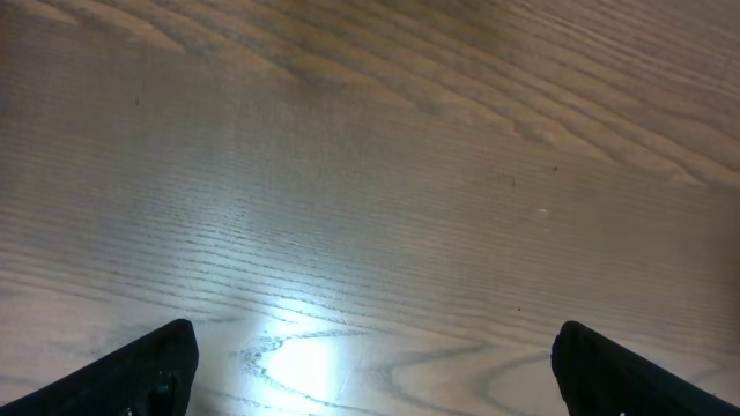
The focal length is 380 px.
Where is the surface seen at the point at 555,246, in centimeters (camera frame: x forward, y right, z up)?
(32.9, 16.1, -3.3)

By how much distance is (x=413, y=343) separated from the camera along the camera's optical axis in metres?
0.322

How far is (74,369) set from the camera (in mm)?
270

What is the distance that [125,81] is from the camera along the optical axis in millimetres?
236

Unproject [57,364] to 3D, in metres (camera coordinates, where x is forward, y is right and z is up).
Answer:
(0.266, -0.226, -0.112)

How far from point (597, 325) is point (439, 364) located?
16.1 centimetres

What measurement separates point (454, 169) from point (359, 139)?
7.9 centimetres

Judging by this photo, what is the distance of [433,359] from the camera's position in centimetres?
33.1

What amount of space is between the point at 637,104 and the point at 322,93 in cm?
26.5

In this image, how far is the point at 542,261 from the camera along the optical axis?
12.98 inches

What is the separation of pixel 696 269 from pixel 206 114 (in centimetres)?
46.5

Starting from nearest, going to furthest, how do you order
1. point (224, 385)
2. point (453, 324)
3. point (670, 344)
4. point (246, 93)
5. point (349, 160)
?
point (246, 93) → point (349, 160) → point (224, 385) → point (453, 324) → point (670, 344)

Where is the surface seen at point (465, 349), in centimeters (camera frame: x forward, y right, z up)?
(33.5, 8.3, -12.6)

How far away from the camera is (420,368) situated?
1.081 ft

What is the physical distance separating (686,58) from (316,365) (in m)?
0.403

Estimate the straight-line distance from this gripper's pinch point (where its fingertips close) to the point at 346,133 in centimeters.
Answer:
19.7

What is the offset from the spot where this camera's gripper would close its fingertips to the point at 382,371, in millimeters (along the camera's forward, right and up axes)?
(227, 9, -106)

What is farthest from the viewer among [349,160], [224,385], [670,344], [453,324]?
[670,344]

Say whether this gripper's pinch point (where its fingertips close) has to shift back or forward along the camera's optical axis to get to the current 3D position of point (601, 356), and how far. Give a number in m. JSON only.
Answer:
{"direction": "back", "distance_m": 0.018}

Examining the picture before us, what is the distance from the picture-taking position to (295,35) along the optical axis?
0.820 feet

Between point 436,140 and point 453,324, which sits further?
point 453,324

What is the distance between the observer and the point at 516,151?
30.1 cm

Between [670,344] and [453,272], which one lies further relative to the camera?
[670,344]

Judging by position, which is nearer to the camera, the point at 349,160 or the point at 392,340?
the point at 349,160

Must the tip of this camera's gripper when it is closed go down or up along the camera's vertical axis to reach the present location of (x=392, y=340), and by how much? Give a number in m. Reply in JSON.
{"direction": "down", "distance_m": 0.077}

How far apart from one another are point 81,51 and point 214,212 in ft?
0.410

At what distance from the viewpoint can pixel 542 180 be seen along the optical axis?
1.022 feet
